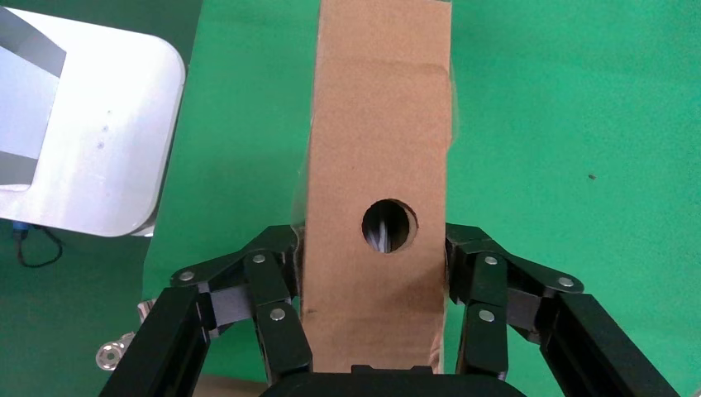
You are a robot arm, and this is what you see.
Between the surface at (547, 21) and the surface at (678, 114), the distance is 17.9 cm.
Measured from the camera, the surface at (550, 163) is 39.7 cm away.
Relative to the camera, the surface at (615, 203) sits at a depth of 38.9 cm.
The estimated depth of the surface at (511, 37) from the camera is 41.9 cm.
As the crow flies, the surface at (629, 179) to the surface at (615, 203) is 3.1 cm.
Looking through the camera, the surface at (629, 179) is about 39.2 cm away.
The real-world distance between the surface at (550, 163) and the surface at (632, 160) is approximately 9.1 cm.
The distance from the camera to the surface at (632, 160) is 39.5 cm.
